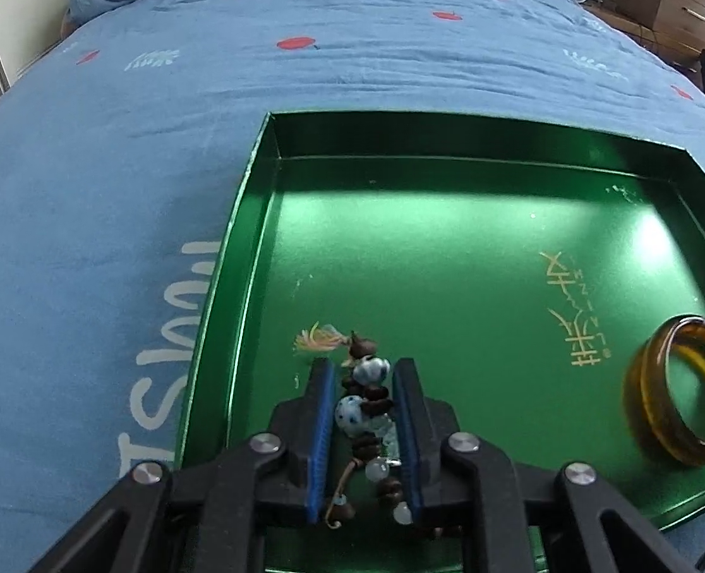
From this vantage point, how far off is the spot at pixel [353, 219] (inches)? Approximately 7.6 inches.
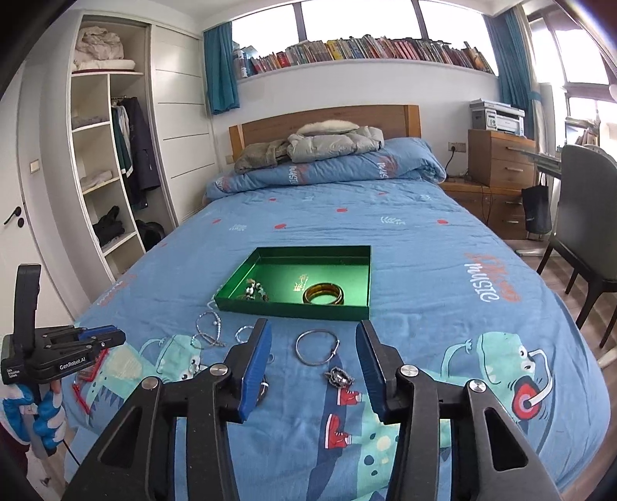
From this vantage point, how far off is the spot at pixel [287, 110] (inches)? Approximately 64.8 inches.
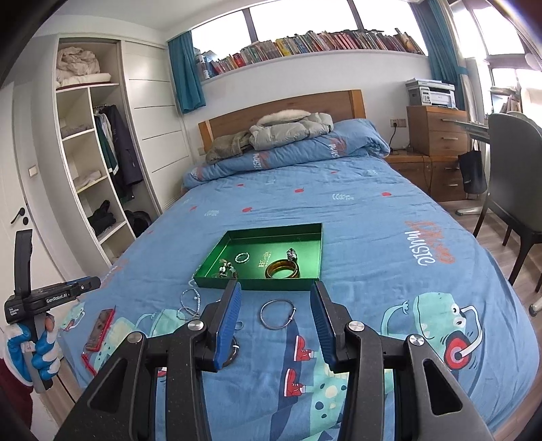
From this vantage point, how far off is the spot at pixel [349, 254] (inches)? Approximately 18.8 inches.
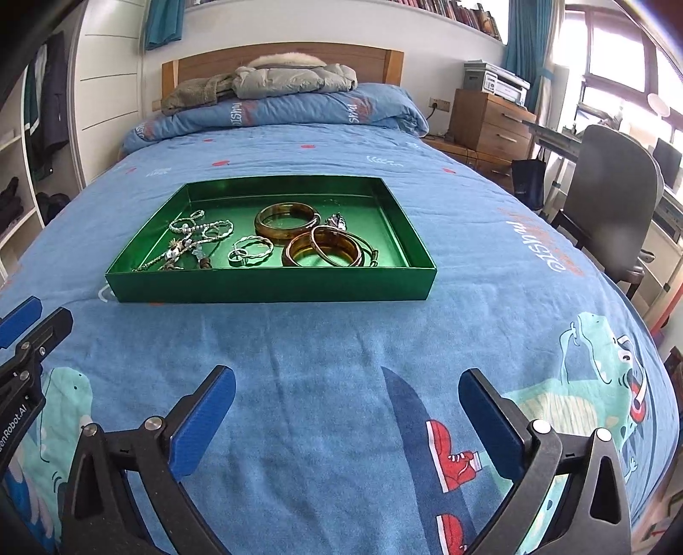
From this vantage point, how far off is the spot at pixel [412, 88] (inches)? Approximately 54.0 inches.
